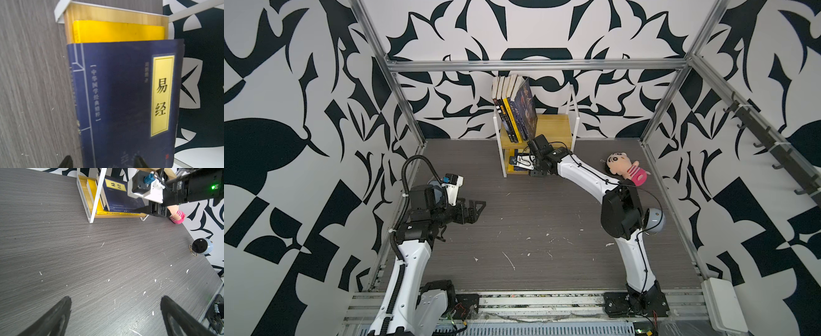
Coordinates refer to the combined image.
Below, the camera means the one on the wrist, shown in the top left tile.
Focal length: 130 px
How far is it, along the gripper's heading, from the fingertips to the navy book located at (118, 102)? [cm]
The fingertips would draw even with the navy book located at (118, 102) after a forward move of 4.7 cm.
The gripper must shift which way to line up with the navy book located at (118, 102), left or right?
The navy book located at (118, 102) lies to the gripper's right.
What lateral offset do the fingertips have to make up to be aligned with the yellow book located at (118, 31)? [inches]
The left/right gap between the gripper fingers and the yellow book located at (118, 31) measures 0.8 in right.
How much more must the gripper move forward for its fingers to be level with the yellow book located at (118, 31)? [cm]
Moving straight along its axis, the tool tip reaches the level of the yellow book located at (118, 31) after 11.0 cm.
